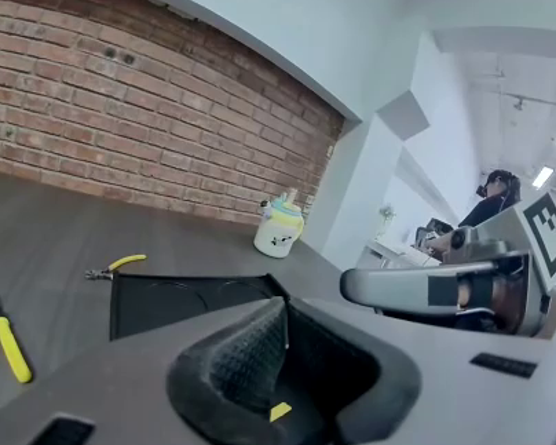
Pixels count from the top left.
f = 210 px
the surface at (211,59)–the surface at (201,164) distance (mm): 406
viewer distance to the surface at (373,48) (mm): 815
shallower of the surface at (417,130) and the surface at (201,164): surface at (201,164)
more distant: the surface at (339,183) or the surface at (211,59): surface at (339,183)
the surface at (332,178) distance from the surface at (339,183) (mm): 61
the surface at (255,222) range from camera (mm): 1031
the surface at (332,178) distance to camera (mm): 1108
the surface at (417,130) / the surface at (373,48) distance (mm): 549
